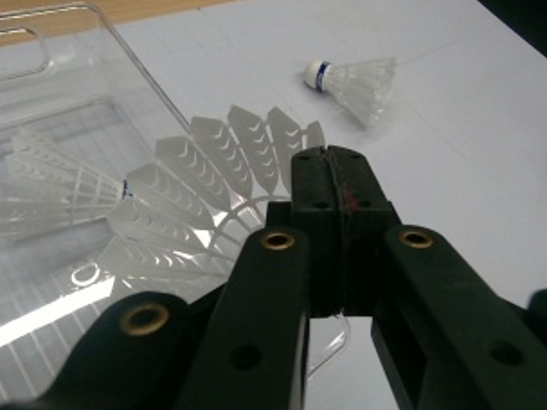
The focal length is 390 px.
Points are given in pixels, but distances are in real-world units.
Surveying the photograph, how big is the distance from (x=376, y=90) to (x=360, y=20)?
0.18 meters

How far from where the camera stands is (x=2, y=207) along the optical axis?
0.20 m

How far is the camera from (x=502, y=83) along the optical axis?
448 mm

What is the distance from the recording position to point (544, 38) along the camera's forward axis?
55.4cm

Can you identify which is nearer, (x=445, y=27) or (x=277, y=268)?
(x=277, y=268)

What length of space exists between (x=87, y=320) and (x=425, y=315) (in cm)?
21.6

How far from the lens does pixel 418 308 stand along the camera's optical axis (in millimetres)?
62

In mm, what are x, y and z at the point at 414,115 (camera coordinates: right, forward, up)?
(142, 383, 90)

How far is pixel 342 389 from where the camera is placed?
0.23 m

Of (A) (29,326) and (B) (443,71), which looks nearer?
(A) (29,326)

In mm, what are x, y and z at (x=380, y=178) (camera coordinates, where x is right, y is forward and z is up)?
(92, 329, 22)

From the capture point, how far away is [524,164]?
1.244 feet

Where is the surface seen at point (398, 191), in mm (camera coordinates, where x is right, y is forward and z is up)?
(107, 325, 12)

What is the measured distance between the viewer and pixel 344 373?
0.24m

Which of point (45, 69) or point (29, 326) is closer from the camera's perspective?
point (29, 326)

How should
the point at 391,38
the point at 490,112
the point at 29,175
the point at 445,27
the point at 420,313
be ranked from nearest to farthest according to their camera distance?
the point at 420,313 → the point at 29,175 → the point at 490,112 → the point at 391,38 → the point at 445,27

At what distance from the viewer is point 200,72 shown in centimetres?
35.2

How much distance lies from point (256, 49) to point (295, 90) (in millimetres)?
62

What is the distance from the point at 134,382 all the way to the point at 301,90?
34.4 centimetres

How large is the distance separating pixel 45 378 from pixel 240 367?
0.20 m

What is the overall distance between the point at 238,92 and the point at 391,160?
0.488ft

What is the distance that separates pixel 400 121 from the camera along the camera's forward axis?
37.4 cm

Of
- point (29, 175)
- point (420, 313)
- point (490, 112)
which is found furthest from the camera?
point (490, 112)
